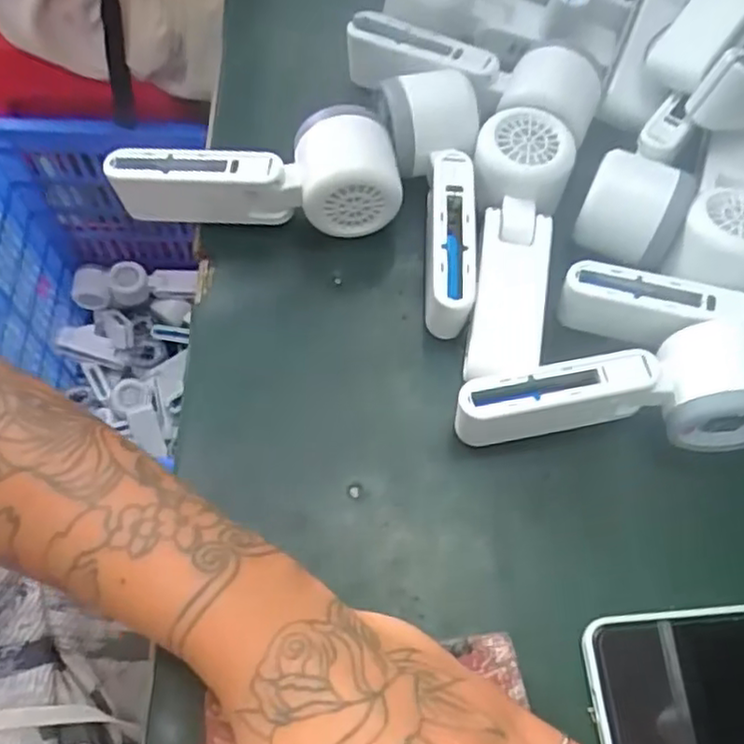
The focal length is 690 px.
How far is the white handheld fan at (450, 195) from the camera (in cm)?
40.1
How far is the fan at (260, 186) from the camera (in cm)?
40.1
